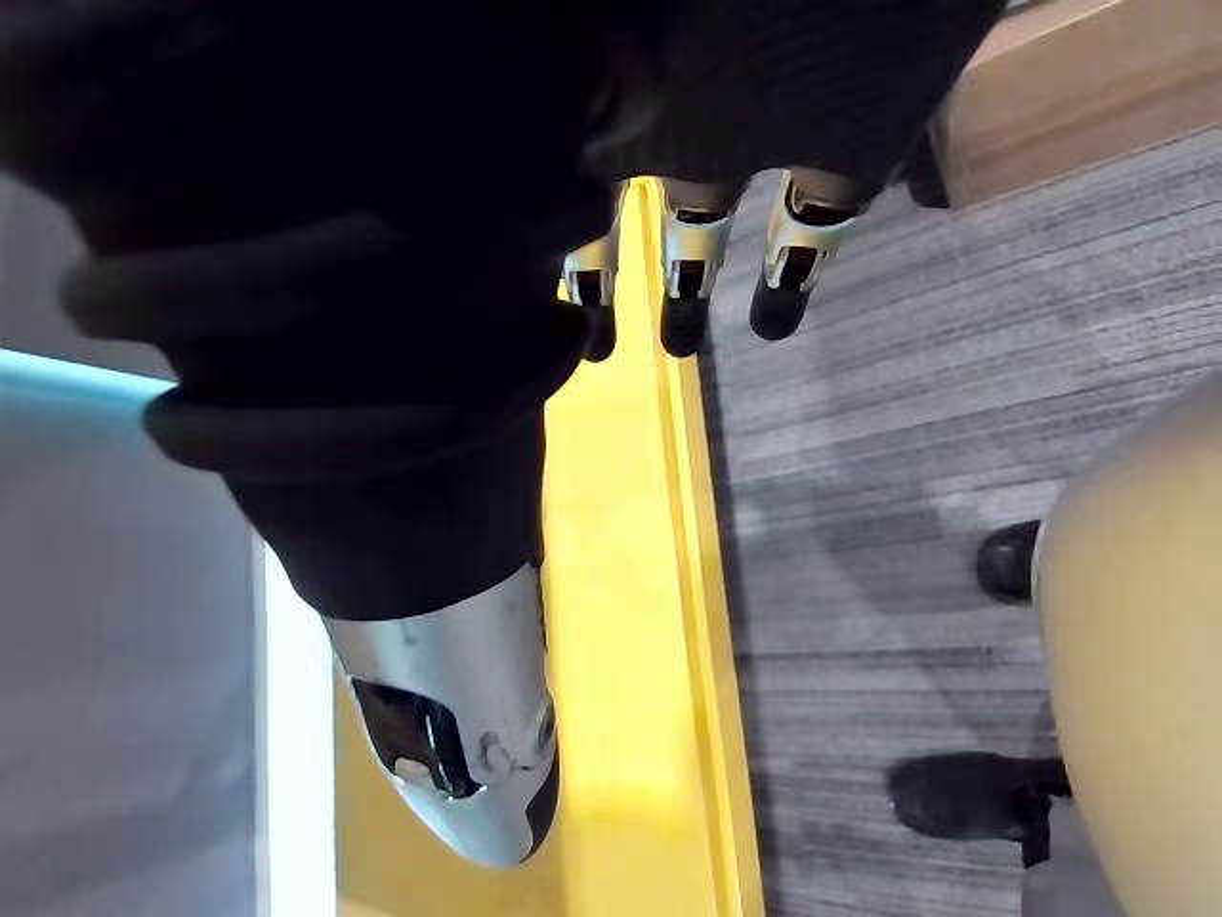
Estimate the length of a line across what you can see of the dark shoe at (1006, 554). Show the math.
Real size ≈ 6.6 cm
Edge pixels: (1001, 600), (1010, 526)
Apparent size = sqrt((1010 - 1001)^2 + (600 - 526)^2) = 75 px
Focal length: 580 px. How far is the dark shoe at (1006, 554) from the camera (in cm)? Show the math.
Depth = focal length * real size / apparent size = 580 * 6.6 / 75 = 51.0 cm
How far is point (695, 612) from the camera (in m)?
0.436
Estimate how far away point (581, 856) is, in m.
0.455
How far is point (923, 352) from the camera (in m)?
0.566
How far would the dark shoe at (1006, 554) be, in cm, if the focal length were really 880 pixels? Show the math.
Depth = focal length * real size / apparent size = 880 * 6.6 / 75 = 77.4 cm
